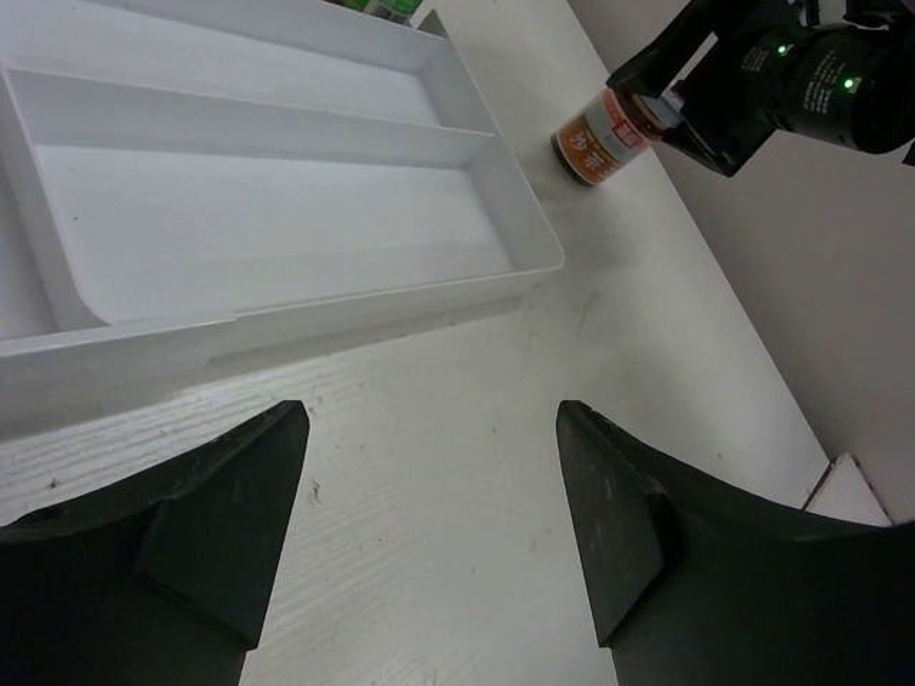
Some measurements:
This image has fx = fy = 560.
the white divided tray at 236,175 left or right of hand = left
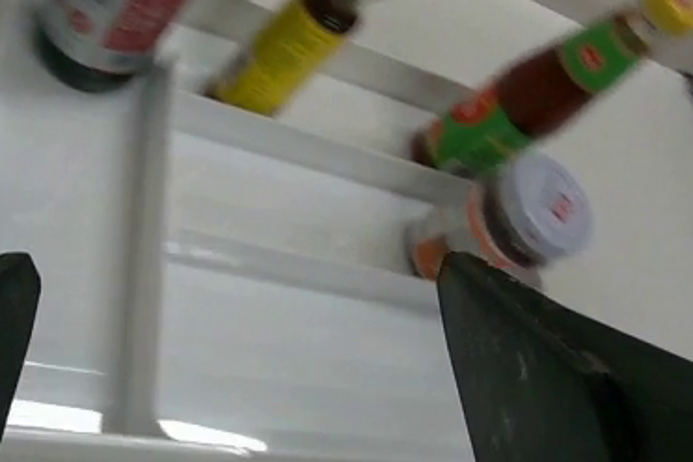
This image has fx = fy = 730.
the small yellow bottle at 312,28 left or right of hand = right
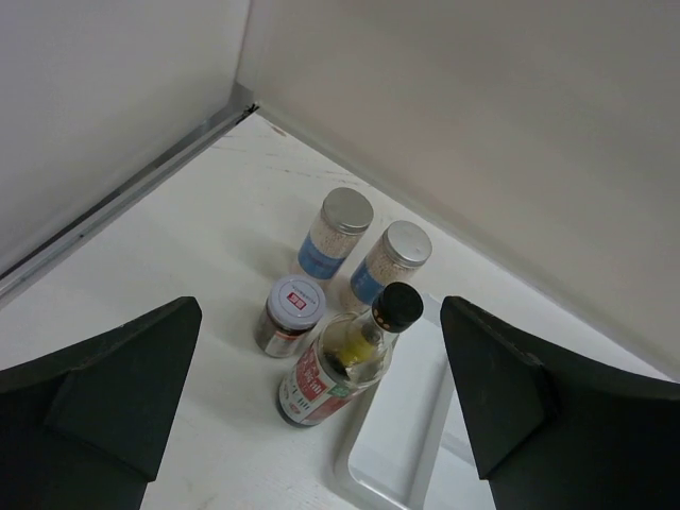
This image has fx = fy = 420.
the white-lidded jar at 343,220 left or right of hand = right
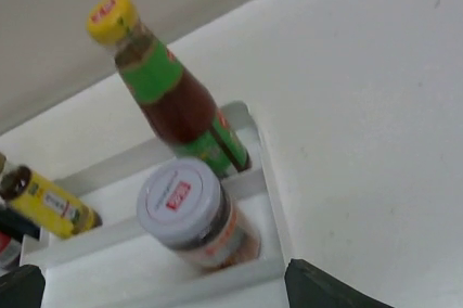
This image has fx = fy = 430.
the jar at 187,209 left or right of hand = right
